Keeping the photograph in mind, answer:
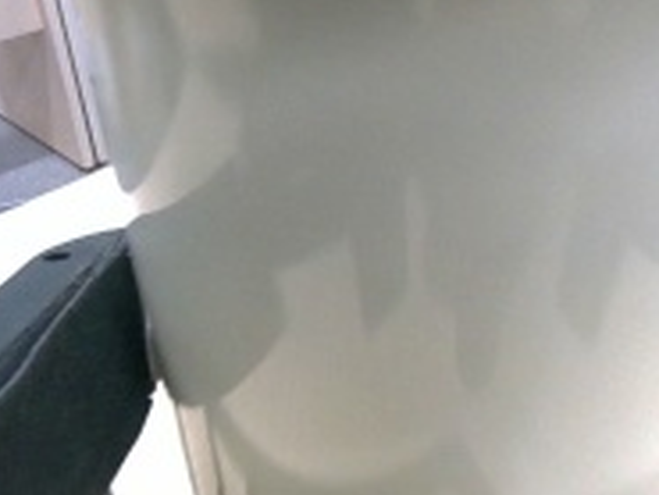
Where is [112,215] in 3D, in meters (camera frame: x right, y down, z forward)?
(-0.102, -0.016, 0.378)

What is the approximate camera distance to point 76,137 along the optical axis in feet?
5.61

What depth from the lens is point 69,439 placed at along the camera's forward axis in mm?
81

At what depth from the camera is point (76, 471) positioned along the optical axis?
0.08 m

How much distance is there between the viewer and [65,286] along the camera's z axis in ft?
0.27

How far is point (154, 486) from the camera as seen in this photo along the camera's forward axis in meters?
0.26

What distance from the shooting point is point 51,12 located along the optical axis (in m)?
1.54

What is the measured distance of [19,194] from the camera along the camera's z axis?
1.71m

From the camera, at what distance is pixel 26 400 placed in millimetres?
74

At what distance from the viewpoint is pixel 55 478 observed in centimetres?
7.9
